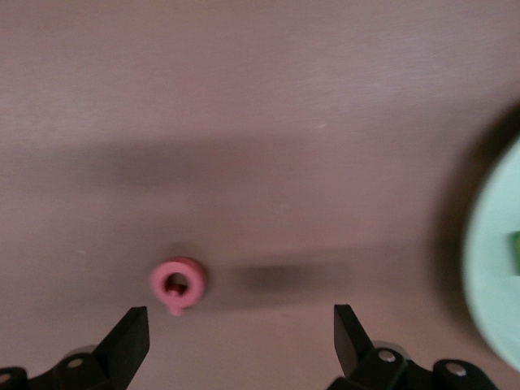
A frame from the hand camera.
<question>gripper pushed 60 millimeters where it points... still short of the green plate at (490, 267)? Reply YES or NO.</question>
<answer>NO</answer>
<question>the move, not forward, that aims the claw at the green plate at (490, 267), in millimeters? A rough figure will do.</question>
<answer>151 millimeters to the right, then 13 millimeters up</answer>
